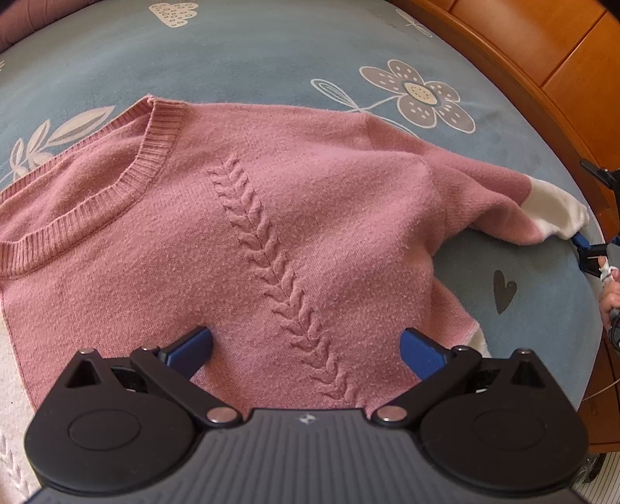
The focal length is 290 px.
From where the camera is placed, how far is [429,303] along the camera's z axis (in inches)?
6.55

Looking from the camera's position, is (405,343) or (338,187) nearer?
(405,343)

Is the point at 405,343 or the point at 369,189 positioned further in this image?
the point at 369,189

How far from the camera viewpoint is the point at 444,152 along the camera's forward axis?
0.761 ft

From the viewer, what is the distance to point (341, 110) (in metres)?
0.238

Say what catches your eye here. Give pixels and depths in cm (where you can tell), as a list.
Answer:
- white cuff (558, 213)
- pink sweater (240, 233): 16.0 cm
- blue flowered bed cover (252, 58): 24.1 cm

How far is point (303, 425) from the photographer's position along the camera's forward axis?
0.179ft

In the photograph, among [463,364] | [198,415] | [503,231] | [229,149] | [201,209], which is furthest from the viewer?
[503,231]

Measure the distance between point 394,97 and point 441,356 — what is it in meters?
0.284

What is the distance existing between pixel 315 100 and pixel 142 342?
237 millimetres

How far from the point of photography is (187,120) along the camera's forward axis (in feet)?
0.584

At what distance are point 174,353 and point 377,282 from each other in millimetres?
114

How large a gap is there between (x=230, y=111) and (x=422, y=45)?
42.5cm

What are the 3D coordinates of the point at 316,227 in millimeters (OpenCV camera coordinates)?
(6, -20, 166)

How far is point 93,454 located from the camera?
0.116 feet

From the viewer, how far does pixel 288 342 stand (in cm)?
14.6

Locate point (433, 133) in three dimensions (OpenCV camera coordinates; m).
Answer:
(0.134, -0.136, 0.265)

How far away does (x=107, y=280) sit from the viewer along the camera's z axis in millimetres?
134
